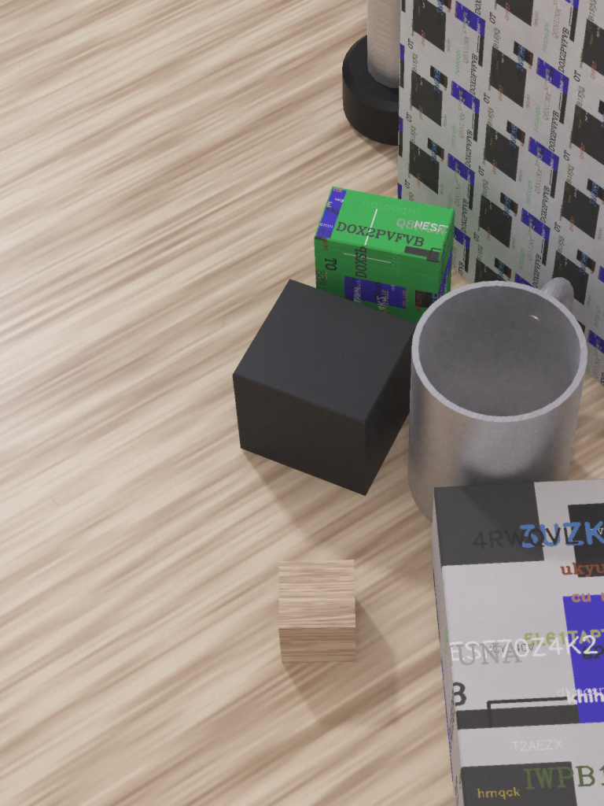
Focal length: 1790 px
how far is it the box at (325, 386) to the block at (317, 611)
[mm] A rough figure will do. Use a full sentence.
The actual distance between the box at (325, 386) and the block at (317, 611) is close to 107 millimeters.
Depth estimate for the mug at (495, 375), please. [mm] A rough figure will do. Use a full sentence.
The mug at (495, 375) appears at a camera distance of 883 millimeters.
Could you estimate how far the box at (325, 386) is from the camera? [mm] A rough figure will do. Use a full sentence.
The box at (325, 386) is at a depth of 845 millimeters.
How far into the scene is the block at (317, 611), counting from the camera? [mm] A rough figure will do. Use a full sentence.
The block at (317, 611) sits 813 millimeters from the camera.
